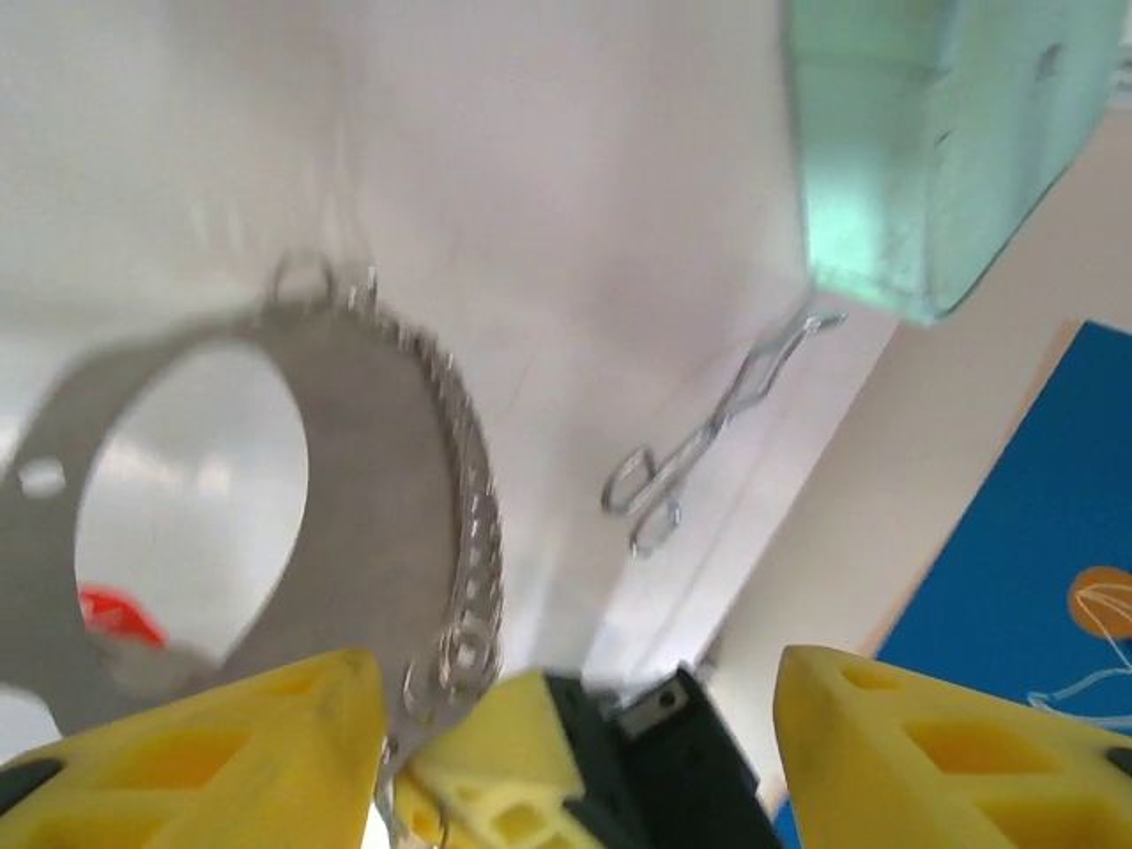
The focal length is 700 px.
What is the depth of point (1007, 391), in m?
0.676
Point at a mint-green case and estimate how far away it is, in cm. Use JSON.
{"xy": [938, 144], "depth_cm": 35.0}
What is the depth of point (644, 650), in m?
0.604
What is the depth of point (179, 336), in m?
0.222
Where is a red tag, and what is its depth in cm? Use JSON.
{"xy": [112, 616], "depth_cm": 24.8}
